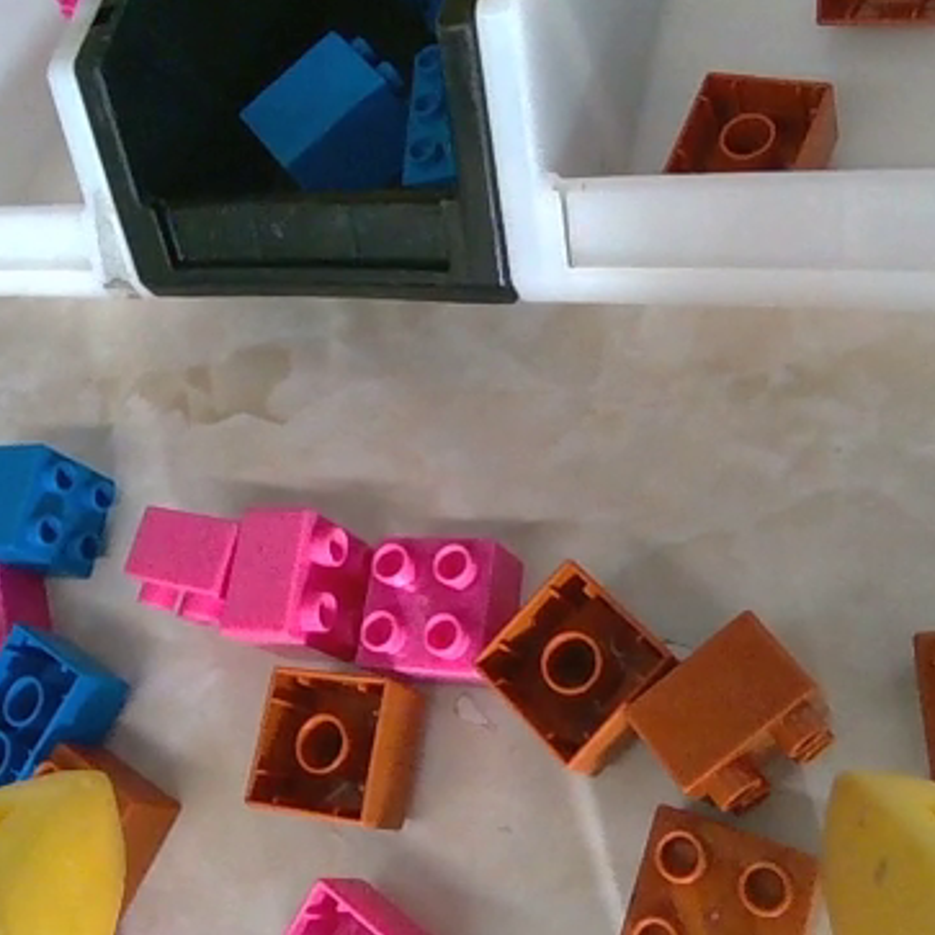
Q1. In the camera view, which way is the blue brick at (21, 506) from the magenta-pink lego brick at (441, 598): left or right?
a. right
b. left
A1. b. left

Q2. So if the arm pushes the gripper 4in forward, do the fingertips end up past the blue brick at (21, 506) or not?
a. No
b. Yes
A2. a. No

